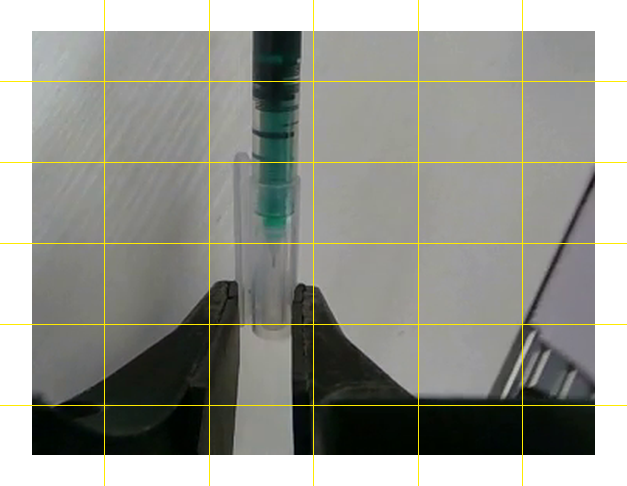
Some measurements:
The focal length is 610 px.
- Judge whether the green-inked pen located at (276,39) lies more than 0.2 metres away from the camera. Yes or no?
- No
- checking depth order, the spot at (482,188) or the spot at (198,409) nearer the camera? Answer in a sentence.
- That's the spot at (198,409).
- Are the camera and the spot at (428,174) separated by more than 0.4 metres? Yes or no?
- No
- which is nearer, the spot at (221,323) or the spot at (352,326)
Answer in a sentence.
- The spot at (221,323) is nearer.
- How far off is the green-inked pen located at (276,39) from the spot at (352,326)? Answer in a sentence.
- That's roughly 0.184 metres.
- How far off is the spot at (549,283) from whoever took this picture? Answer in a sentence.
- I'd say 0.347 metres.
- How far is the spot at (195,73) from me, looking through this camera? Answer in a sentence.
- It's about 0.230 metres away.
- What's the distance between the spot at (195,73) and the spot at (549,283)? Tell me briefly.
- Looks like 0.230 metres.
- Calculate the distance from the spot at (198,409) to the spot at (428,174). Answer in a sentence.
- The distance is about 0.232 metres.
